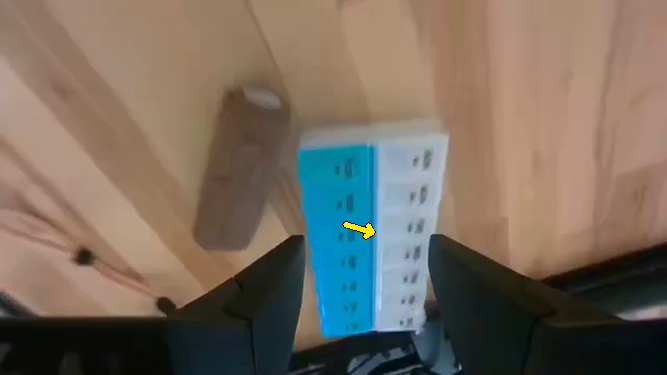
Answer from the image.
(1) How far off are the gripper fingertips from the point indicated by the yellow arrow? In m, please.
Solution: 0.127 m
